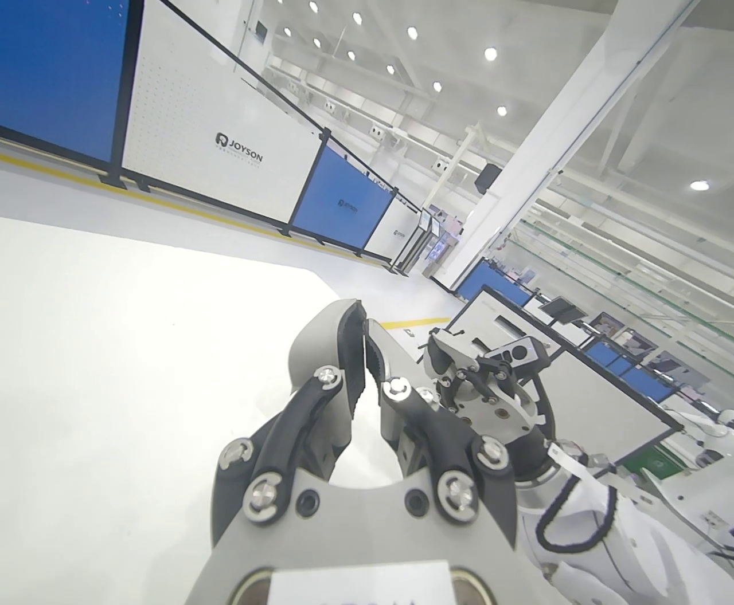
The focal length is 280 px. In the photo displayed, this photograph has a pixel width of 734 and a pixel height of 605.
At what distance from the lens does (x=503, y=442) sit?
0.780ft

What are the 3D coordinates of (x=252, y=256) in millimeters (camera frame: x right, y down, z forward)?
(-807, -459, 1876)

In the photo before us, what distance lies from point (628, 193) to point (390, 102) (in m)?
4.415

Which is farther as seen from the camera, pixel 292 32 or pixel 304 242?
pixel 292 32

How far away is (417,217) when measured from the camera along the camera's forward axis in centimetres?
362.2

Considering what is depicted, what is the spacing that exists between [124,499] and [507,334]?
98.5cm

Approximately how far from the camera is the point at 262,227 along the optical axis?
94.96 inches

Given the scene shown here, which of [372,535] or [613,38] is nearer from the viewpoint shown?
[372,535]

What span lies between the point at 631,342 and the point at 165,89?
5.357 metres

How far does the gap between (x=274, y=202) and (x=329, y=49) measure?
496.7 cm

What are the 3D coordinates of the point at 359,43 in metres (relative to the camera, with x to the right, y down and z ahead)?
(-0.070, -4.853, 4.466)

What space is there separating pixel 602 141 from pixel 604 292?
2.302 meters

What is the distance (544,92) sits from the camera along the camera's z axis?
3.461 m

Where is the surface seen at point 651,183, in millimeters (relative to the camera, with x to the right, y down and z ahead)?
(3851, -1830, 3335)

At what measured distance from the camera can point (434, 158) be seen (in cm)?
497.0

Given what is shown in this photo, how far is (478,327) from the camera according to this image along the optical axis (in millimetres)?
932

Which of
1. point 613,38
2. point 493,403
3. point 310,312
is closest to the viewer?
point 493,403

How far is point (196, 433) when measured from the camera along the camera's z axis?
25.4cm

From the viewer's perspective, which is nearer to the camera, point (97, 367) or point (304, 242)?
point (97, 367)

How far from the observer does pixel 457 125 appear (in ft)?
15.548

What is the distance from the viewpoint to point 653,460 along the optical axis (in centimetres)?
204.9

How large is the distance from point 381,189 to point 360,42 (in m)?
3.705

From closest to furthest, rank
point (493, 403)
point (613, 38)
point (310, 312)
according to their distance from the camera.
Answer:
1. point (493, 403)
2. point (310, 312)
3. point (613, 38)
